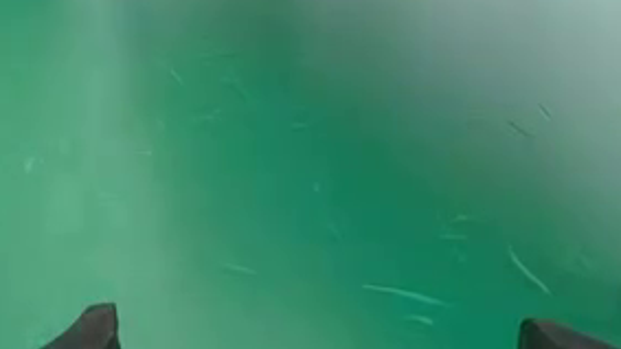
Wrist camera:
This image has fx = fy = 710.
[request] depth check: the spot at pixel 176,99 beyond the spot at pixel 369,240?
[reply] Yes.
[request] Which has the larger distance to the camera, the spot at pixel 189,282 or the spot at pixel 589,130?
[reply] The spot at pixel 589,130.
[request] I'm trying to tell which is farther from the camera, the spot at pixel 505,77 or the spot at pixel 286,240.
[reply] The spot at pixel 505,77.
[request] Quick sanity check: the spot at pixel 503,334 more than 10 in out from the camera?
[reply] No.
[request] Based on this photo, what's the distance between the spot at pixel 176,99 and the spot at pixel 503,334? A rough figure will do.
[reply] Around 6 in.
[request] Find the distance between the spot at pixel 286,240 and the spot at pixel 505,77. A rough figure will do.
[reply] Around 5 in.
